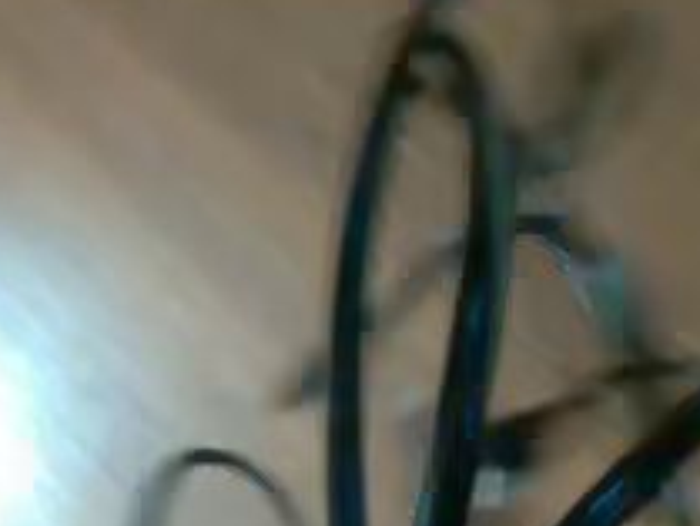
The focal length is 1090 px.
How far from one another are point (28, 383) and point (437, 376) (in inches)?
6.77

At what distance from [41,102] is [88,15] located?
4.0 cm

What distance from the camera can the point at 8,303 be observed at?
0.450 m

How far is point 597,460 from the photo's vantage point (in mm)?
351

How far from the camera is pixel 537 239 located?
37.2 centimetres

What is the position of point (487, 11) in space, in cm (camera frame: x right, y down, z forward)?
(4.9, -8.7, 39.4)

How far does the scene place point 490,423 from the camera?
1.203 feet

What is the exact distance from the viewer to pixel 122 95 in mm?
446

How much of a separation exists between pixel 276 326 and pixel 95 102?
0.124 m

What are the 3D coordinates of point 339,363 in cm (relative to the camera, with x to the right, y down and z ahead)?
(-0.3, 3.7, 39.2)

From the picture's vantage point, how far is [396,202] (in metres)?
0.394

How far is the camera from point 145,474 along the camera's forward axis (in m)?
0.414

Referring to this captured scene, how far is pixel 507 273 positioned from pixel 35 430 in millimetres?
201

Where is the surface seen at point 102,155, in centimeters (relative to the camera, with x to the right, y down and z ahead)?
(-9.8, -4.1, 44.5)

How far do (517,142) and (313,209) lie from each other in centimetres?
7.9

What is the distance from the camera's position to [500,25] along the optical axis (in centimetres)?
39.1

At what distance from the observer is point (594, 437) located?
13.89 inches

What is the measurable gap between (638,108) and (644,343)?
79mm
